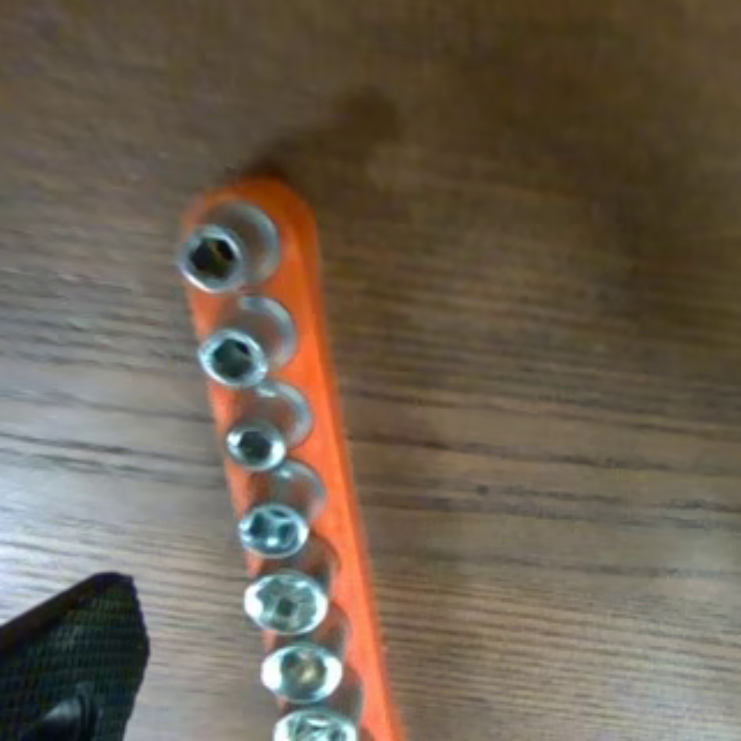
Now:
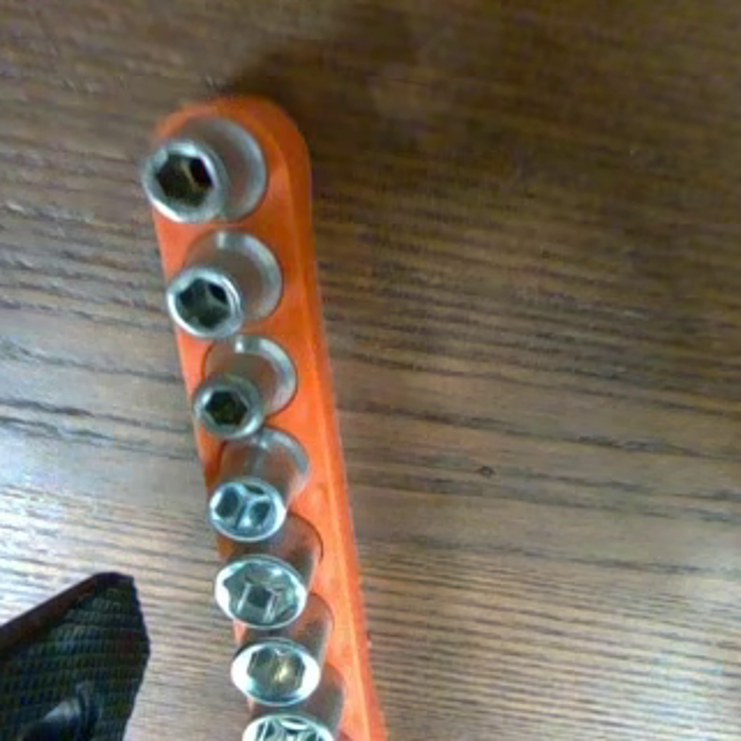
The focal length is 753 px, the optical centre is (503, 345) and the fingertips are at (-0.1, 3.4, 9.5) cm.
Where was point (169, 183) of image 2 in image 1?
[201, 261]
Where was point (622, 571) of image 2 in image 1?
[608, 575]
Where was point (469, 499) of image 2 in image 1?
[468, 515]
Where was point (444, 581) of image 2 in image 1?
[449, 589]
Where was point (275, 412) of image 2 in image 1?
[295, 446]
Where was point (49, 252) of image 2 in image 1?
[97, 315]
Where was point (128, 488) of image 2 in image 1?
[167, 515]
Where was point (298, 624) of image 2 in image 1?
[321, 630]
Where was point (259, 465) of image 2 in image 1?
[283, 492]
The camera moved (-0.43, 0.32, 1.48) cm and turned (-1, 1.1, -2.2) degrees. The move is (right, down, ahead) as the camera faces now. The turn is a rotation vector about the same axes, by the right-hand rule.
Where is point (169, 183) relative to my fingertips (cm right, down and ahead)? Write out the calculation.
Same point in image 1: (201, 261)
Lens distortion: small
Without the rotation = (201, 261) rotated by (1, -1.1, 2.2) degrees = (187, 235)
Disparity in y = 235 - 183 = 52 px
Pixels from centre = 235 - 345 = -110 px
Depth = (focal length · move down - pixels from centre · move ahead) / disparity = (753 · 0.32 - (-110) · 1.48) / 52 = (240.96 - (-162.8)) / 52 = 403.76 / 52 = 7.8 cm
Right of the camera = (x - centre x) · depth / focal length = (169 - 503) · 7.8 / 753 = -3.5 cm
Down from the camera = (y - centre y) · depth / focal length = (183 - 345) · 7.8 / 753 = -1.7 cm
Offset = (right, down, depth) - fingertips = (-3.5, -1.7, 7.8) - (-0.1, 3.4, 9.5) = (-3.4, -5.1, -1.7) cm
Would the fingertips close on that exact spot? no
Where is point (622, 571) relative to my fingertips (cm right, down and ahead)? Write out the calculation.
Same point in image 1: (608, 575)
Lens distortion: small
Without the rotation = (608, 575) rotated by (1, -1.1, 2.2) degrees = (584, 564)
Disparity in x = 584 - 622 = -38 px
Pixels from centre = 584 - 503 = 81 px
Depth = (focal length · move right - pixels from centre · move ahead) / disparity = (753 · (-0.43) - 81 · 1.48) / (-38) = (-323.79 - 119.88) / (-38) = -443.67 / (-38) = 11.7 cm
Right of the camera = (x - centre x) · depth / focal length = (622 - 503) · 11.7 / 753 = 1.8 cm
Down from the camera = (y - centre y) · depth / focal length = (571 - 345) · 11.7 / 753 = 3.5 cm
Offset = (right, down, depth) - fingertips = (1.8, 3.5, 11.7) - (-0.1, 3.4, 9.5) = (1.9, 0.1, 2.2) cm
Would the fingertips close on that exact spot? no
